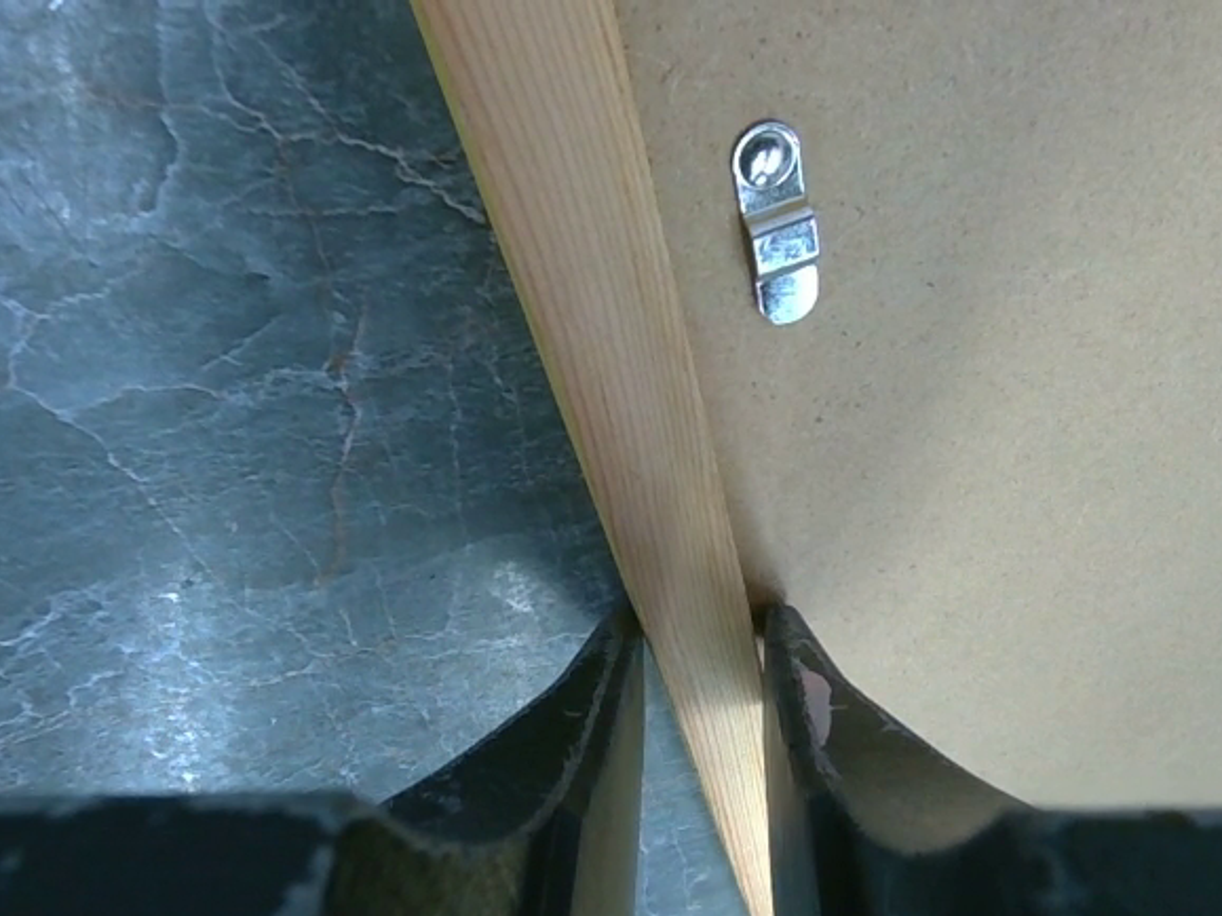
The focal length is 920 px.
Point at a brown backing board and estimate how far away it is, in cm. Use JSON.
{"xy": [1157, 437], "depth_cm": 16.2}
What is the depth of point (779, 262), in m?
0.11
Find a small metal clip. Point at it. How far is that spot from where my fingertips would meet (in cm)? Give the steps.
Where the fingertips would meet: at (703, 624), depth: about 14.9 cm
Small metal clip: at (765, 157), depth: about 10.3 cm
Forward = object depth - fingertip depth = 10.3 - 14.9 = -4.6 cm
Right of the fingertips: about 0.8 cm
Down from the fingertips: about -5.9 cm
Distance = sqrt(forward^2 + right^2 + down^2) = sqrt((-4.6)^2 + 0.8^2 + (-5.9)^2) = 7.5 cm
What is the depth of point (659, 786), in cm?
7.8
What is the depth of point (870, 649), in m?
0.17
